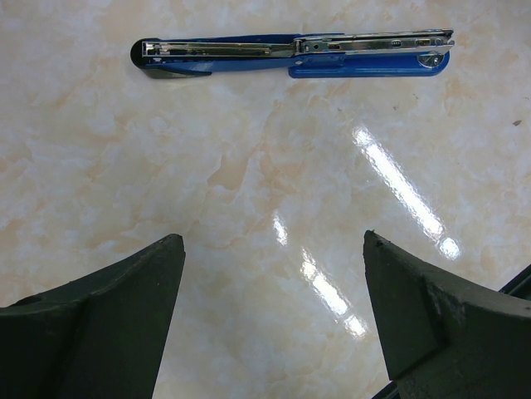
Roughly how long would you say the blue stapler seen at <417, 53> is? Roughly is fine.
11 inches
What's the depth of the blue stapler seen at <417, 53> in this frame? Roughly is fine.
11 inches
